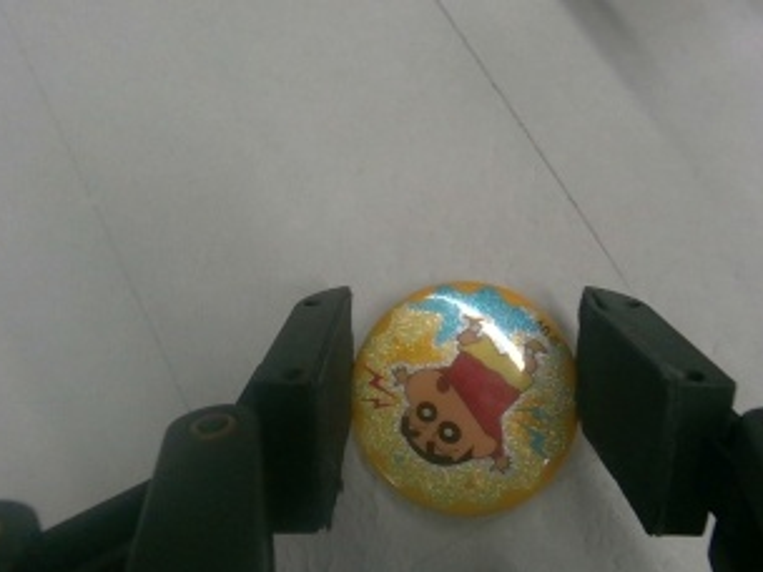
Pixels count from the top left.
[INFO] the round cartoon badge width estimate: 1.4 in.
